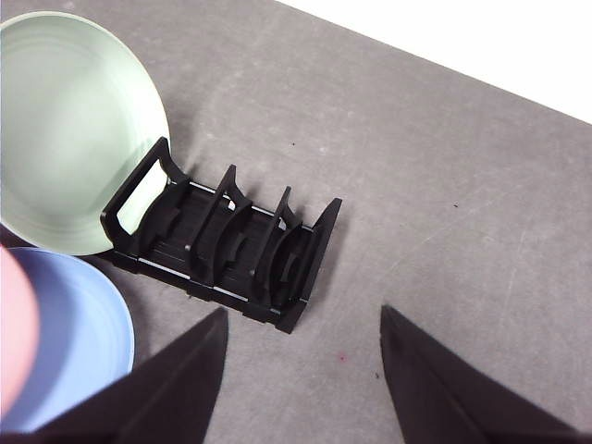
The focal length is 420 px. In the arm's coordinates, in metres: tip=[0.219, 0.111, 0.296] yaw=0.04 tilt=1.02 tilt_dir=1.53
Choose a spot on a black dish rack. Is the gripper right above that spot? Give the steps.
Black dish rack: pixel (231, 241)
Going straight down, the gripper lands: below the picture
Gap right in the picture ≈ -0.041 m
Gap up in the picture ≈ 0.191 m
Picture right, in the arm's axes = (cos(yaw), sin(yaw)) = (cos(0.04), sin(0.04)) = (0.999, 0.040)
Picture up, in the arm's axes = (-sin(yaw), cos(yaw)) = (-0.040, 0.999)
Move = gap right × picture right + gap up × picture up = -0.041 × (0.999, 0.040) + 0.191 × (-0.040, 0.999) = (-0.049, 0.189) m
Goal = tip + move = (0.219, 0.111) + (-0.049, 0.189) = (0.170, 0.300) m
Length of the move = √((-0.049)² + 0.189²) = 0.195 m
Lined up (within 0.02 m)? 0.195 ≥ 0.02, so no
